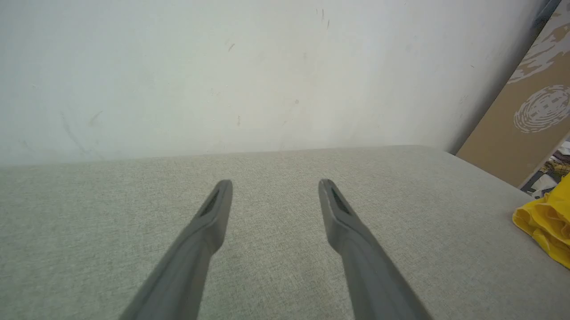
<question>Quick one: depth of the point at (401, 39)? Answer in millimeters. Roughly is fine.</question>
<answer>513 mm</answer>
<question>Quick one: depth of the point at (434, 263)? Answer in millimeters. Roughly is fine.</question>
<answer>179 mm</answer>
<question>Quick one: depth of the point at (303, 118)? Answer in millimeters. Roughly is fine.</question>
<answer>513 mm</answer>
